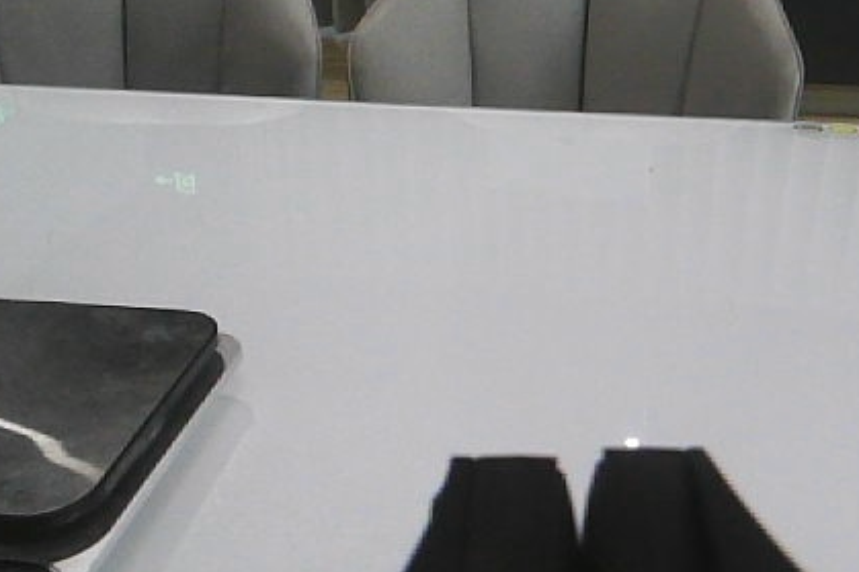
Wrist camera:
To be level with the scale at pixel (x=50, y=409), the gripper must still advance 0.241 m.
Relative to my fingers, the scale at pixel (x=50, y=409) is on my left.
